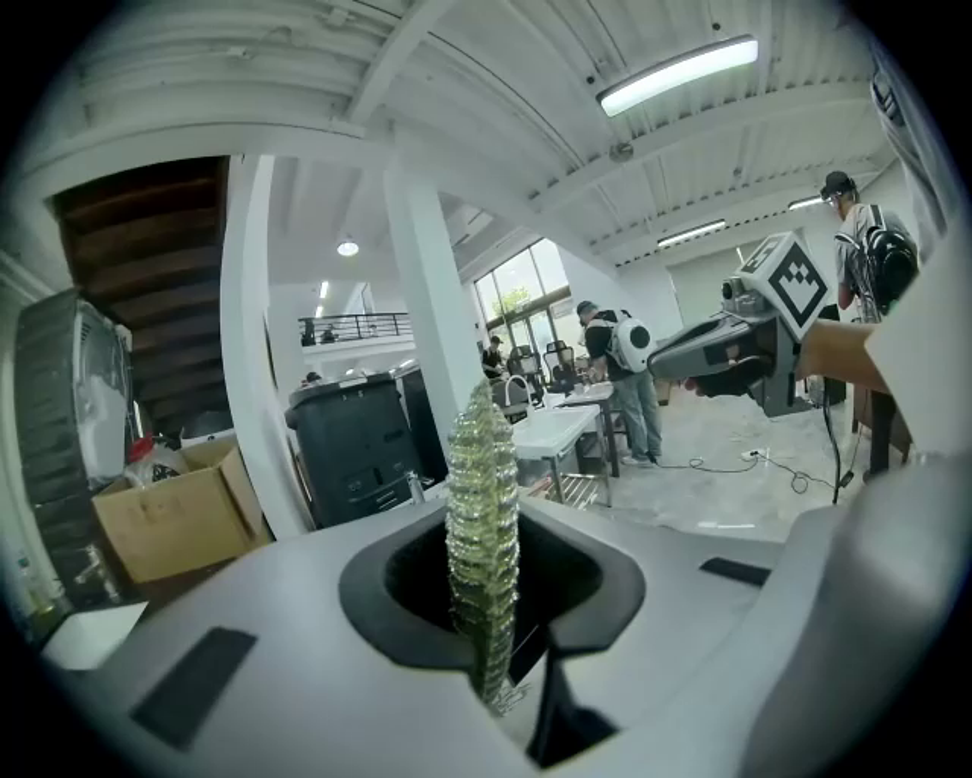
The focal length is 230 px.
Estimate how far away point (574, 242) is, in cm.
313.0
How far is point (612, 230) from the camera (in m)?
3.172
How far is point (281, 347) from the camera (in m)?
1.618
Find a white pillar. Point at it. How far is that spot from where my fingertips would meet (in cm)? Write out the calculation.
Where the fingertips would meet: pixel (500, 491), depth ≈ 11.0 cm
White pillar: pixel (436, 304), depth ≈ 106.3 cm
Forward = object depth - fingertip depth = 106.3 - 11.0 = 95.3 cm
Right of the fingertips ≈ -23.8 cm
Down from the fingertips ≈ -44.6 cm
Distance = √(forward² + right² + down²) = √(95.3² + (-23.8)² + (-44.6)²) = 107.9 cm
